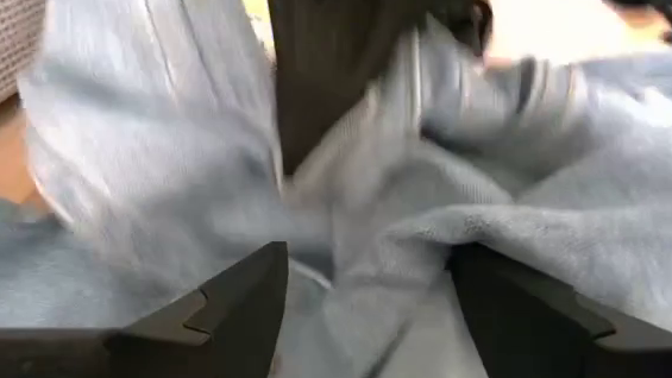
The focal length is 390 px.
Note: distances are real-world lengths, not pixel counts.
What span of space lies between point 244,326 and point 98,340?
0.038m

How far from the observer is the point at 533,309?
0.225 ft

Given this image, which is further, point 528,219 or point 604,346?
point 528,219

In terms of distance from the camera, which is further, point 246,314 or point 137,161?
point 137,161

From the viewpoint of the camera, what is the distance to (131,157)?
135 mm

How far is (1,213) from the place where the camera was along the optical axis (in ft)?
0.520

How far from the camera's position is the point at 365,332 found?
10.2 cm

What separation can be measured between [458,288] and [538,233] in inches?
1.04

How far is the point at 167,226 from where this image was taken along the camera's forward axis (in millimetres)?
136

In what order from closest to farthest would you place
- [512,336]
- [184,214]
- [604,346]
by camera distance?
1. [604,346]
2. [512,336]
3. [184,214]

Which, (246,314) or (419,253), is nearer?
(246,314)

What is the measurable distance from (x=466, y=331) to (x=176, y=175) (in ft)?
0.342

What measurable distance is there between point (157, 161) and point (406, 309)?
0.318ft

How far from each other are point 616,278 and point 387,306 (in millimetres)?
51

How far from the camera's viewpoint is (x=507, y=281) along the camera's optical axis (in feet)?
0.253

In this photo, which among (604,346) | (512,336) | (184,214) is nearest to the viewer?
(604,346)

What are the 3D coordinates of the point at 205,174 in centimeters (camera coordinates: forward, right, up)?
(13.2, -4.5, 0.5)

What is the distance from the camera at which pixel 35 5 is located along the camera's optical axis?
0.178 metres

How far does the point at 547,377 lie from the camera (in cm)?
6.5

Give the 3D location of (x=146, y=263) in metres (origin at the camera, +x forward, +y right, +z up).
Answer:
(0.137, -0.069, -0.027)

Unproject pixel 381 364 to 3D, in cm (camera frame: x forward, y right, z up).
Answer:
(10.2, 1.2, -4.7)

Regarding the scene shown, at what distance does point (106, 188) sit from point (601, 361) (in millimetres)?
148

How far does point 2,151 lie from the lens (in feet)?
0.571
